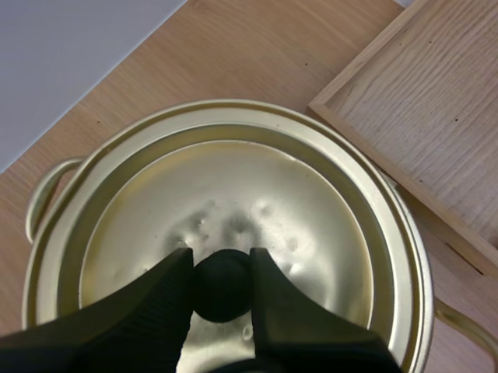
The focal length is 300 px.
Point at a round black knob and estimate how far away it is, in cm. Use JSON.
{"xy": [222, 291], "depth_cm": 11.7}
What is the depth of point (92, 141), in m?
0.238
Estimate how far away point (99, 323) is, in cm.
6.5
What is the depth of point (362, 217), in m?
0.143
